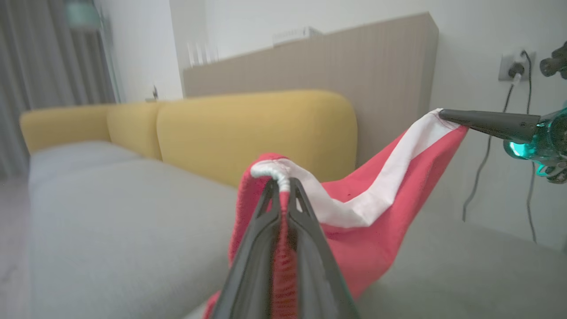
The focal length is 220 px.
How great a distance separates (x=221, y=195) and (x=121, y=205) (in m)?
0.297

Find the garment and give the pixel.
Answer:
[376,213]

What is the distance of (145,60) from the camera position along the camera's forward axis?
1920 millimetres

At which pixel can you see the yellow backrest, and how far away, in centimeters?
(257, 128), 73.5 centimeters

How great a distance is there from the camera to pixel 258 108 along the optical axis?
74.2cm

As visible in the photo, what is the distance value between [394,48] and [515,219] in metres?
0.790

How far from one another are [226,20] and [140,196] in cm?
144.5

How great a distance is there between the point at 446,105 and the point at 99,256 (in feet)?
3.984

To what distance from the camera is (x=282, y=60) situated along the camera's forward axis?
99.0 centimetres

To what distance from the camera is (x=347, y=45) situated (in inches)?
31.10

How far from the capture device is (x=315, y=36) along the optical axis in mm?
862

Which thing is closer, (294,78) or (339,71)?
(339,71)

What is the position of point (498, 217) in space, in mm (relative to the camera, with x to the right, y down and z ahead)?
(845, 191, 815)

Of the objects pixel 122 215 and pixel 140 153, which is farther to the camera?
pixel 140 153

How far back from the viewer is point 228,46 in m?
1.592

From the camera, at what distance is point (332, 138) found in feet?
2.194

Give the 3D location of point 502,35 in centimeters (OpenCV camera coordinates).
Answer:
(76.1, -46.9, 70.3)

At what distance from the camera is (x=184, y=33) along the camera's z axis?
1.564 m

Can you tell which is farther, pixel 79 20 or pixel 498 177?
pixel 79 20

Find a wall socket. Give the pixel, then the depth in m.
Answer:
(514, 70), 0.692 m
